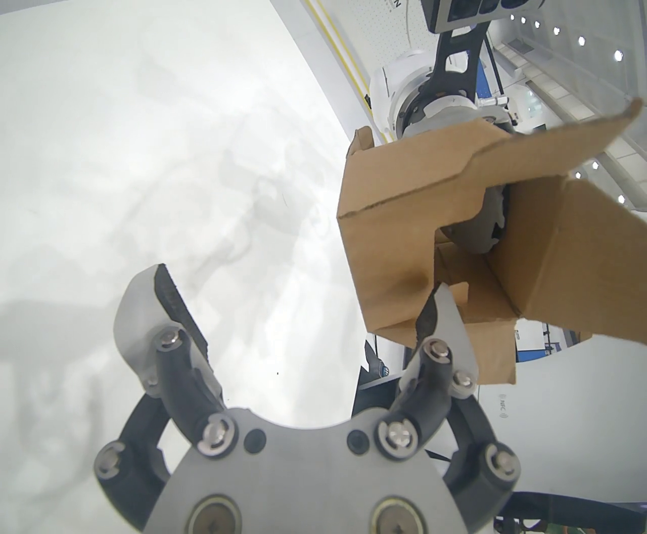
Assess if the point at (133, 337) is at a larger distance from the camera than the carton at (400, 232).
No.
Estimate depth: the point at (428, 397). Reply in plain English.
About 6.8 cm.
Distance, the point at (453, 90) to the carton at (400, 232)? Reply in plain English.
It's about 19.0 cm.
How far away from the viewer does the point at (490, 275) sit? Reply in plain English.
The depth is 14.1 cm.
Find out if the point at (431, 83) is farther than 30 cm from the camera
No.
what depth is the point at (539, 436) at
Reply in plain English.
Approximately 32.1 cm.
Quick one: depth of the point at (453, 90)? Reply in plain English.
Around 19.6 cm.
